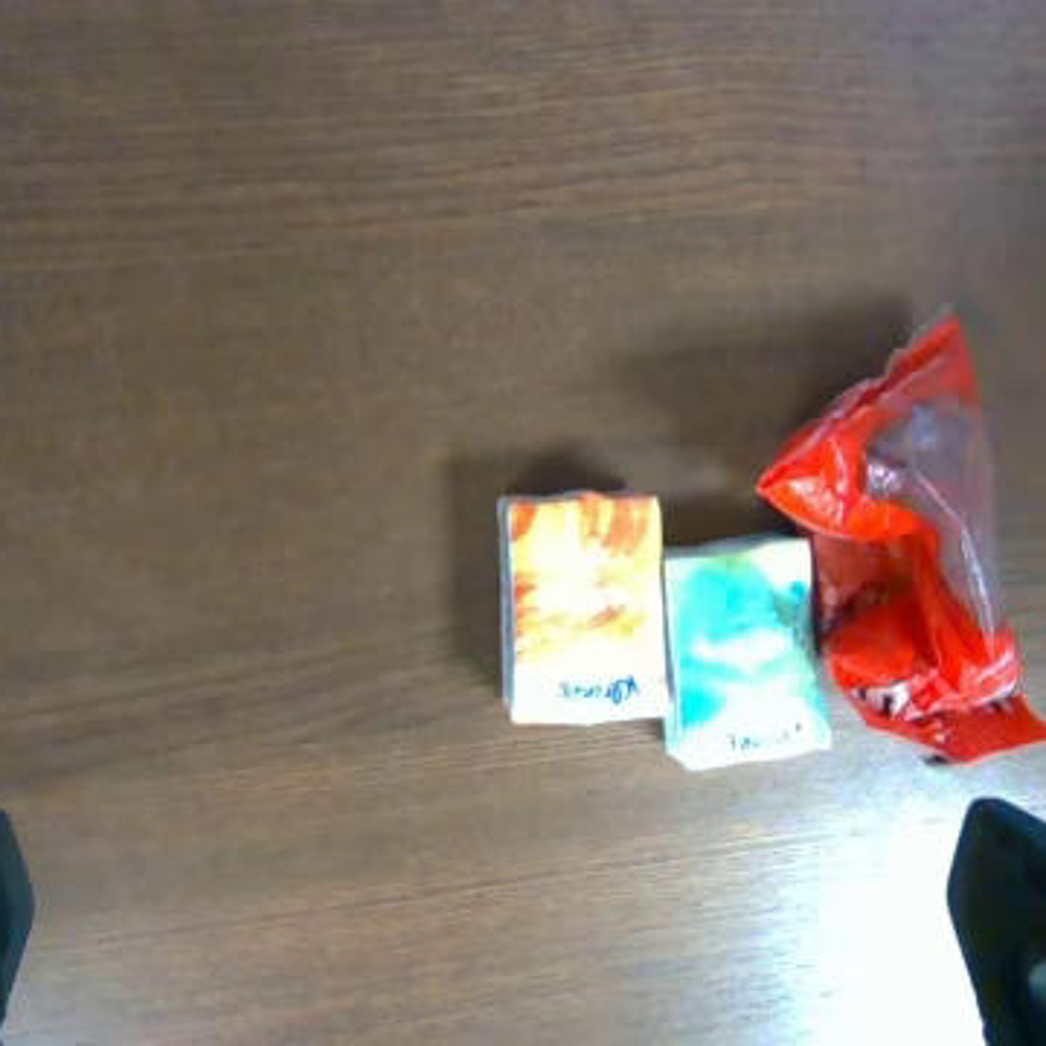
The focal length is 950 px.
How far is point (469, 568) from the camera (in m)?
0.337
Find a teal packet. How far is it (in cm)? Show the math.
Pixel: (748, 716)
Opposite edges: (726, 541), (750, 760)
Span in pixels = √((750 - 726)² + (760 - 541)²) = 220 px
Real span ≈ 7.5 cm
Depth = focal length × real span / span in pixels = 950 × 7.5 / 220 = 32.4 cm
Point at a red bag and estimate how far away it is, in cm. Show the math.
Pixel: (878, 477)
Opposite edges: (854, 387), (955, 760)
Span in pixels = √((955 - 854)² + (760 - 387)²) = 386 px
Real span ≈ 13.2 cm
Depth = focal length × real span / span in pixels = 950 × 13.2 / 386 = 32.5 cm
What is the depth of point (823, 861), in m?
0.354
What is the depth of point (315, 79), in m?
0.324
